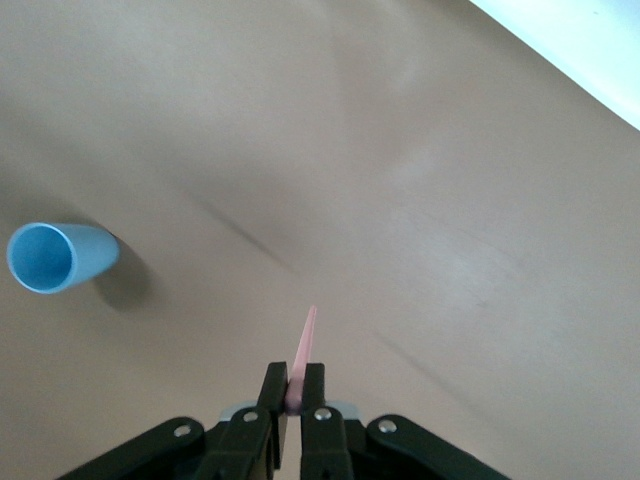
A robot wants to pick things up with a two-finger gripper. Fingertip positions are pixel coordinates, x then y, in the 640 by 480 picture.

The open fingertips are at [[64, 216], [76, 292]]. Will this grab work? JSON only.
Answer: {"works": true}

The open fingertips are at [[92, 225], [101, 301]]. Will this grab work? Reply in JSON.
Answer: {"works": false, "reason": "slips"}

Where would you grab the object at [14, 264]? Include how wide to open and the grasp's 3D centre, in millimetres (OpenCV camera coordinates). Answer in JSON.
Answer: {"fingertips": [[52, 217], [68, 293]], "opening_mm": 90, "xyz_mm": [-304, 16, 445]}

